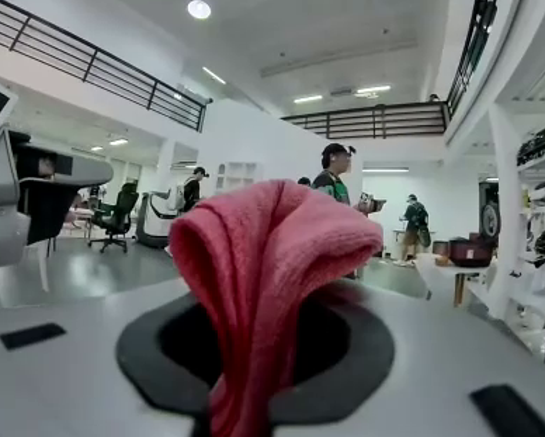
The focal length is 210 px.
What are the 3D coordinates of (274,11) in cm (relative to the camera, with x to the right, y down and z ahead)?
(11.1, -466.6, 337.7)

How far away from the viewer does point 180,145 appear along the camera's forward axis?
4.305 meters

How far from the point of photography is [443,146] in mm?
3692

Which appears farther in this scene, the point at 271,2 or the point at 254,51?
the point at 254,51

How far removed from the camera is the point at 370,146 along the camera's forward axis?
4436mm

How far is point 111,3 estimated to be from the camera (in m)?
2.293

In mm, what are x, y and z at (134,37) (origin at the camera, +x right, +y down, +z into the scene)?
(-3165, -3883, 3029)

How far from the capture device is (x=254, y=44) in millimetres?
4462

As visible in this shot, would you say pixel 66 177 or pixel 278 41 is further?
pixel 278 41

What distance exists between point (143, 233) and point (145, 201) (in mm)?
607

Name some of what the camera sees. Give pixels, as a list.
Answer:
- pink cloth (260,263)

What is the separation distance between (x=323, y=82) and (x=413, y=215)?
458.9 cm

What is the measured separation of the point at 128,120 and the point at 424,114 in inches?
246.03

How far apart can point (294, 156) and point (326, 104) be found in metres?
3.697

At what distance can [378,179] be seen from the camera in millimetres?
4854

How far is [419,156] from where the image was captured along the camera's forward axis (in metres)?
3.975

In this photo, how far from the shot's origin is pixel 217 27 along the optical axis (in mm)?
3895
